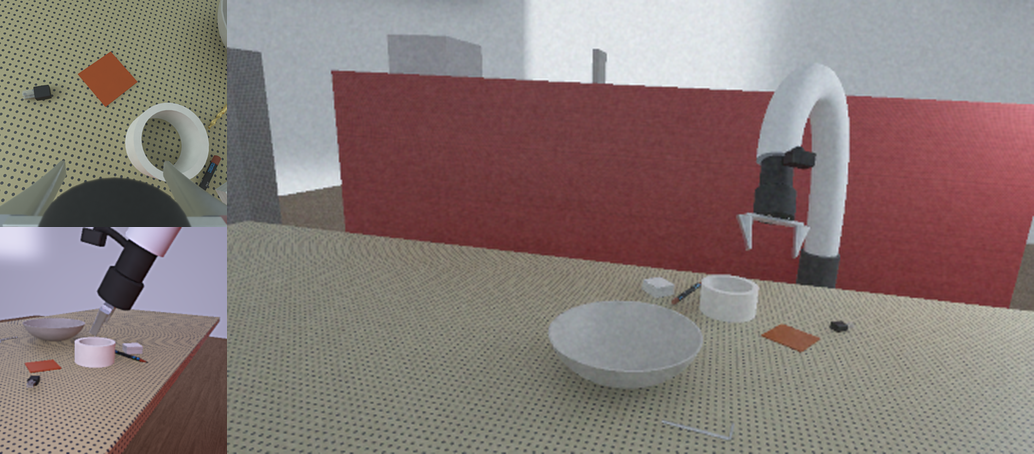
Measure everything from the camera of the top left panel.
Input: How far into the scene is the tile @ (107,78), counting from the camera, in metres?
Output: roughly 0.267 m
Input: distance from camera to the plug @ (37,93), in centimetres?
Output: roughly 23.7 cm
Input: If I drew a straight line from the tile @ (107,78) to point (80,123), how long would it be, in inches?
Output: roughly 3.1 in
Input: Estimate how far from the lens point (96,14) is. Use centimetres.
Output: roughly 29.4 cm
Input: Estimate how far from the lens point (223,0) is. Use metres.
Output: roughly 0.296 m
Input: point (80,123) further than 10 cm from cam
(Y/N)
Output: Y
